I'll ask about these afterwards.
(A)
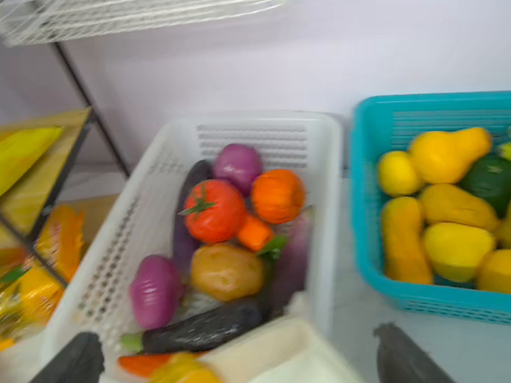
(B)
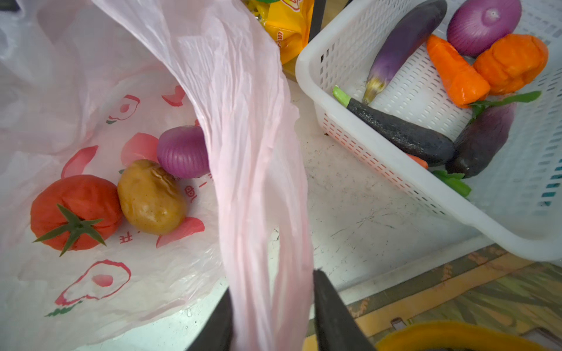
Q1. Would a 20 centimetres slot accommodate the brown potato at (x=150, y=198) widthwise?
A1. Yes

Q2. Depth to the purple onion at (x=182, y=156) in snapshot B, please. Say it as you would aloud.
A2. Twenty-two centimetres

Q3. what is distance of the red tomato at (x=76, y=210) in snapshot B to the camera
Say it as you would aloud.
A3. Twenty centimetres

